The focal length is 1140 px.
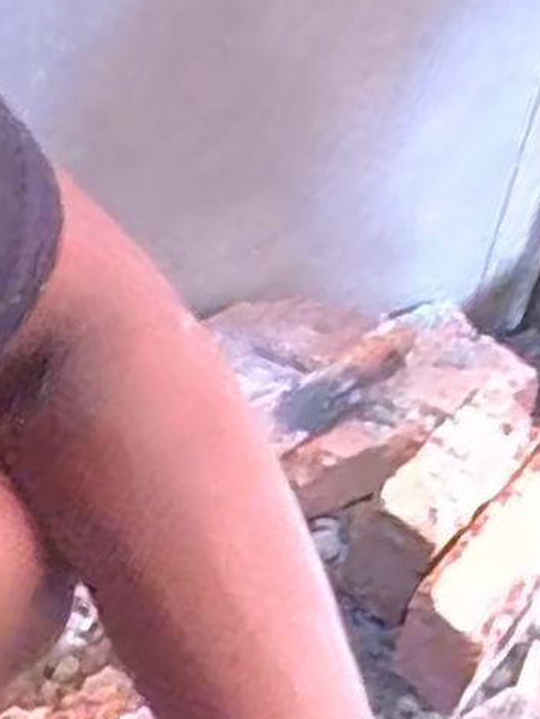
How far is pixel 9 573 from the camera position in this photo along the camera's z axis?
1.060 ft

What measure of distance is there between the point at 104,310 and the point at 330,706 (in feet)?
0.404

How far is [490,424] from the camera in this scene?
2.291 feet

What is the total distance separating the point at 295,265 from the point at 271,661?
51.0 cm

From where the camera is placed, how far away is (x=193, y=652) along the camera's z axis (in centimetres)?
30.6

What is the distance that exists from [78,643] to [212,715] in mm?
394

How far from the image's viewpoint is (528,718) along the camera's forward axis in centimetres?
58.2

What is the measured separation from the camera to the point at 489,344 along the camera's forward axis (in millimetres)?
832

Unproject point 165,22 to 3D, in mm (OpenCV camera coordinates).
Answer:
(-60, -192, 652)

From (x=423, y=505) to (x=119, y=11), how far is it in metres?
0.330

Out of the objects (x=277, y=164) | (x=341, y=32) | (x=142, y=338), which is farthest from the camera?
(x=277, y=164)

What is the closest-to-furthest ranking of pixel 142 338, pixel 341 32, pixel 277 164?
pixel 142 338 → pixel 341 32 → pixel 277 164

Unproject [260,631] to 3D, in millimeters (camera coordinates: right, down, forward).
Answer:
(-3, 74, 309)

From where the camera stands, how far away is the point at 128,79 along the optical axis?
695 mm

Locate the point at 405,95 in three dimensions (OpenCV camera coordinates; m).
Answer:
(0.085, -0.166, 0.727)

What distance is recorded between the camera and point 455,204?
842mm

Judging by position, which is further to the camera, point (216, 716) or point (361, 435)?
point (361, 435)

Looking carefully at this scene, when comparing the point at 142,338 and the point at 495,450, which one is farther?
the point at 495,450

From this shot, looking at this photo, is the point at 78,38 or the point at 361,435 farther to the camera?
the point at 361,435

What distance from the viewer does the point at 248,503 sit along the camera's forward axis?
0.310 meters

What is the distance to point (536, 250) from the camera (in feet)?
2.880

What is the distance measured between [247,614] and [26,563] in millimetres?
68

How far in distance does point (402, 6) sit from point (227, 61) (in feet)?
0.340
